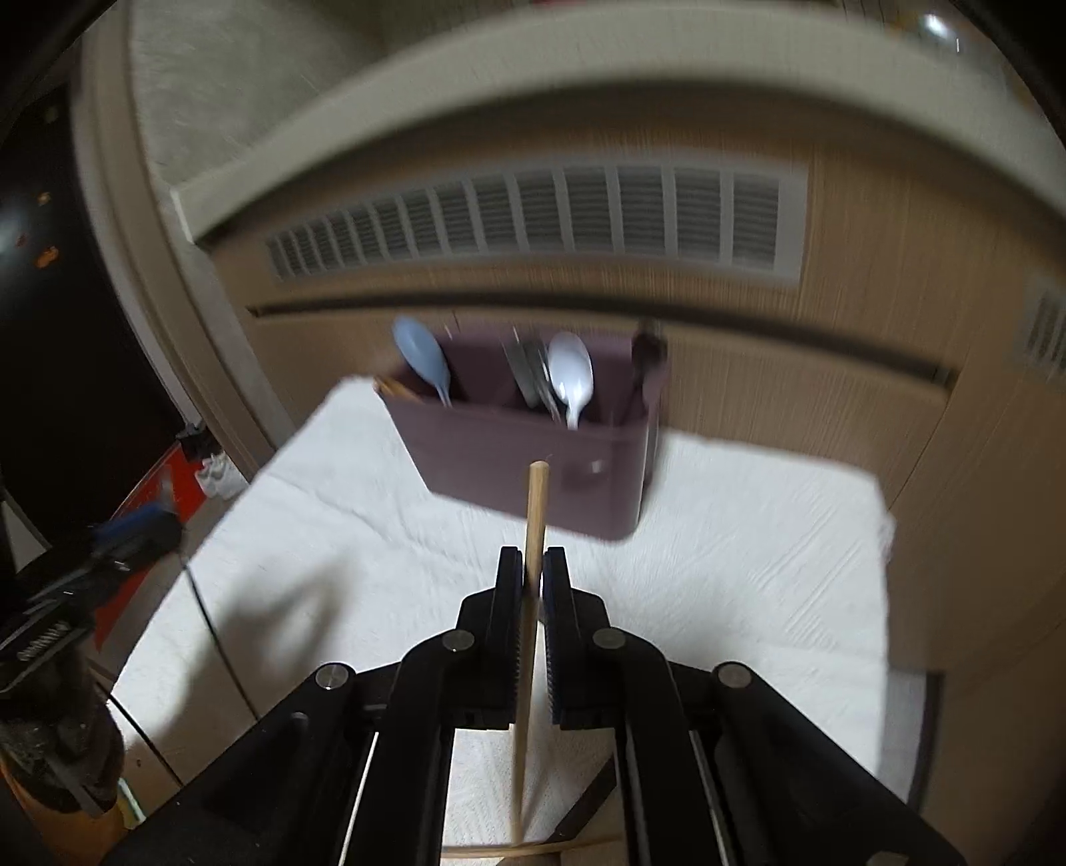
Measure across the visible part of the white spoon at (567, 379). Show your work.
Physical size ≈ 3.0 cm
Endpoints: (550, 381), (593, 378)
Size in pixels = √((593 − 550)² + (381 − 378)²) = 43 px
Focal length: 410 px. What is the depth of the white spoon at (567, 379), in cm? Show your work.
Depth = focal length × physical size ÷ size in pixels = 410 × 3.0 ÷ 43 = 28.6 cm
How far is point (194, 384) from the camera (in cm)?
53.6
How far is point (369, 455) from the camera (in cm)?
38.7
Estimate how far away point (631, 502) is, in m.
0.25
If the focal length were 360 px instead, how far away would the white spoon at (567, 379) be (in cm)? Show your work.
Depth = focal length × physical size ÷ size in pixels = 360 × 3.0 ÷ 43 = 25.1 cm
